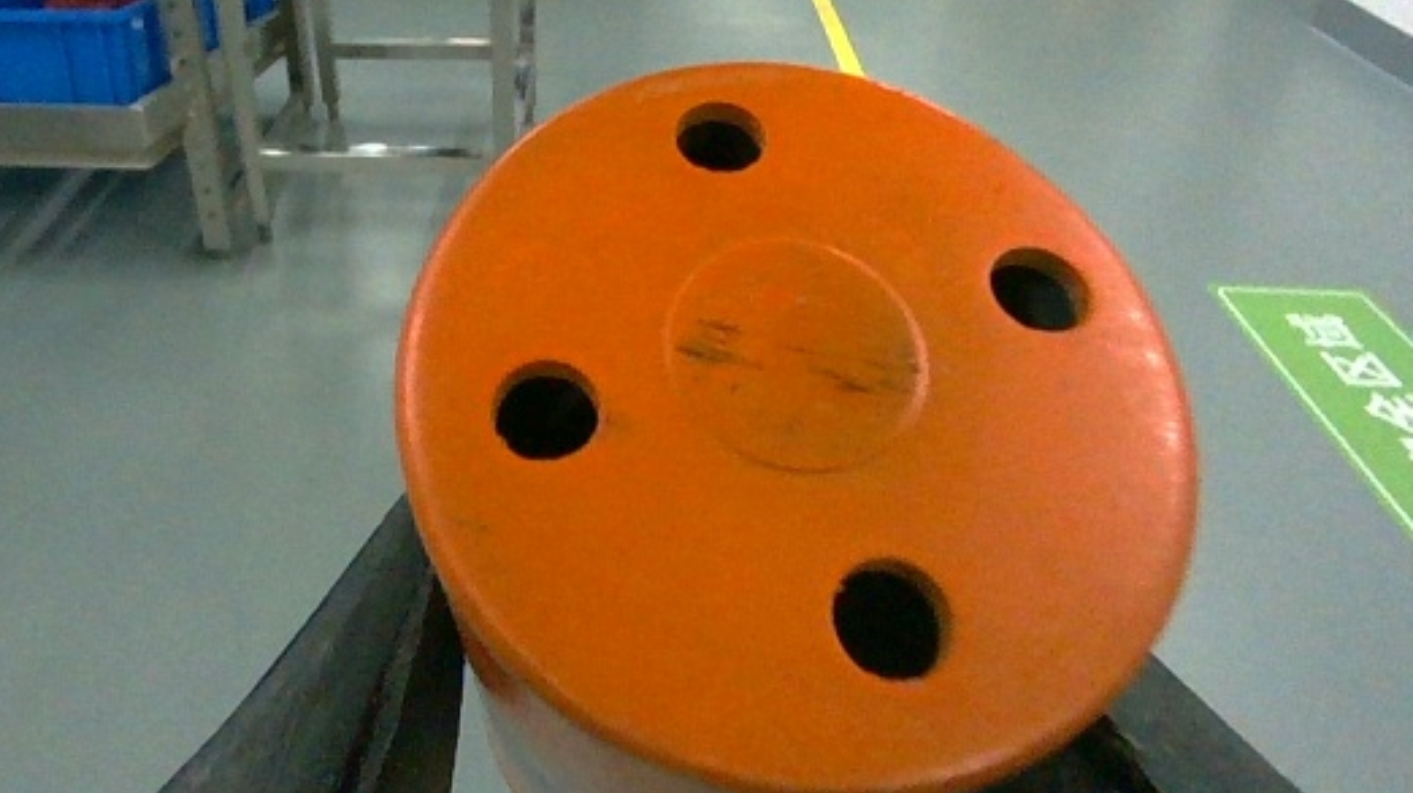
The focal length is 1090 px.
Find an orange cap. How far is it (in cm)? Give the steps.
Location: (794, 385)
Edges: (417, 294), (1178, 579)
Size in pixels = sqrt((1178 - 417)^2 + (579 - 294)^2) = 813 px
Physical size: about 4.8 cm
Distance = focal length * physical size / size in pixels = 1090 * 4.8 / 813 = 6.4 cm
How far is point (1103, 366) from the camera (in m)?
0.064
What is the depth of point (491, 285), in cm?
6.5
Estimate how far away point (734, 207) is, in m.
0.066
